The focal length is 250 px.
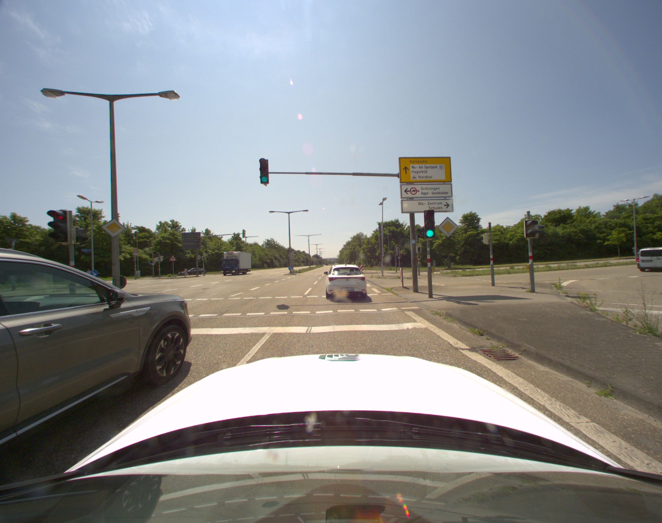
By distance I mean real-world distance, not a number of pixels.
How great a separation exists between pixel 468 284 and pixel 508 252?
4518 cm

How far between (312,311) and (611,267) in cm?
3159

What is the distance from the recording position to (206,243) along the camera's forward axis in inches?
2311

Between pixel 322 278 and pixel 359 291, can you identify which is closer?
pixel 359 291

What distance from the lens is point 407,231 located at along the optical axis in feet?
212

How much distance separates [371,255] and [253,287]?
44.9m

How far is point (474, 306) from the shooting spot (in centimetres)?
748

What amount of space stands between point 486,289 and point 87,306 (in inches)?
535

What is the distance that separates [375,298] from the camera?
33.5 feet

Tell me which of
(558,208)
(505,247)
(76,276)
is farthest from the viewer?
(558,208)

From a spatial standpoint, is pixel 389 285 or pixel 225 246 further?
pixel 225 246

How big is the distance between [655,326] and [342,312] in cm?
654

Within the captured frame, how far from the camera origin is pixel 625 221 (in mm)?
52139

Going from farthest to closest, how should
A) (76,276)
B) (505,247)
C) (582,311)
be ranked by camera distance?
(505,247) > (582,311) > (76,276)

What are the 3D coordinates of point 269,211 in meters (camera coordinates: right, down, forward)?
(-9.45, -6.83, 35.38)

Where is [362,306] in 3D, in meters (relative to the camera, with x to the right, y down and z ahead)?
(0.94, 1.58, 8.61)

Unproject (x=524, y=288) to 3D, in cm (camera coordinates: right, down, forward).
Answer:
(924, 137, 1214)

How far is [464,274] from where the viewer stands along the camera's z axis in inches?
878

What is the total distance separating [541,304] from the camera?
746 centimetres

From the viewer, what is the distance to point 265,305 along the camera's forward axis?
9.18m

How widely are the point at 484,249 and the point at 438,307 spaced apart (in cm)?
4866

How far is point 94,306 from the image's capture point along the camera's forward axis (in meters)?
2.42

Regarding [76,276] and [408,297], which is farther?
[408,297]
